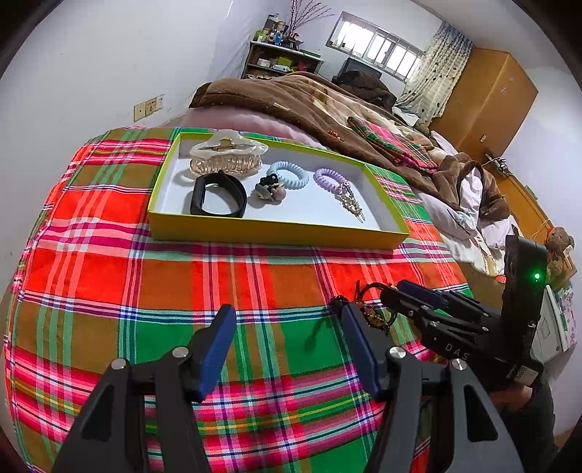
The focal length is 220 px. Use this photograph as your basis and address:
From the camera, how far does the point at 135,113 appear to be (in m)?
0.764

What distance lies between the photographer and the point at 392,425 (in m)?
0.042

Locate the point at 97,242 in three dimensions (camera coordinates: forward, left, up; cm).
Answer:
(14.2, 16.5, 0.7)

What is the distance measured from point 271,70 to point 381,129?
1.677 meters

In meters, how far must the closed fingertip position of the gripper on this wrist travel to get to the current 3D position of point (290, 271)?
0.069

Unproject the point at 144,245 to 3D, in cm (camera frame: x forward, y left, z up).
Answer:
(16.2, 12.1, 0.4)

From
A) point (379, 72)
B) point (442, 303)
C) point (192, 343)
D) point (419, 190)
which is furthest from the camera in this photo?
point (379, 72)

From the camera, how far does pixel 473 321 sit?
159 mm

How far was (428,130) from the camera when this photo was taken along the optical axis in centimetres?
186.8

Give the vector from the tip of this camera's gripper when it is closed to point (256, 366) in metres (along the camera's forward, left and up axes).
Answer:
(0.009, 0.021, -0.045)

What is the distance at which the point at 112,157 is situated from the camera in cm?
21.0

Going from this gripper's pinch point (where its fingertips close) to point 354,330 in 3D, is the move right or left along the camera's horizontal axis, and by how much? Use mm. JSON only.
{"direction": "right", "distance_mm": 31}

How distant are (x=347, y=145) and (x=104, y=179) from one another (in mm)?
520

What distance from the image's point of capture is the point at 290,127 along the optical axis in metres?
0.455

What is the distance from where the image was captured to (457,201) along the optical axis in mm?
706

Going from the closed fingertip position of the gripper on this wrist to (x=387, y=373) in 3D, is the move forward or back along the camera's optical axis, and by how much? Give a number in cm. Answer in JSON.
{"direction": "back", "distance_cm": 6.2}

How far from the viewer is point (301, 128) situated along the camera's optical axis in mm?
467

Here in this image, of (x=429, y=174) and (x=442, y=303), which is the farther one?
(x=429, y=174)

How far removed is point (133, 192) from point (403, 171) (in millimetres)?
667

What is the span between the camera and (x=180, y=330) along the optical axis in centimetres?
13.6

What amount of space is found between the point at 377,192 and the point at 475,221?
0.700 metres

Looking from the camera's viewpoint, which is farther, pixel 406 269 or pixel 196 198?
pixel 406 269

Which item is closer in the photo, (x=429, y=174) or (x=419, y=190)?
(x=419, y=190)

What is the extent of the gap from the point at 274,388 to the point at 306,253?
12.6cm

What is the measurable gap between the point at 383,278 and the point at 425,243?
0.467 ft

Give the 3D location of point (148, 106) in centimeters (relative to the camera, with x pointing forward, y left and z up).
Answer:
(83.4, 73.7, 76.6)

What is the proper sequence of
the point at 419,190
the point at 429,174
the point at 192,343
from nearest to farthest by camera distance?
the point at 192,343, the point at 419,190, the point at 429,174
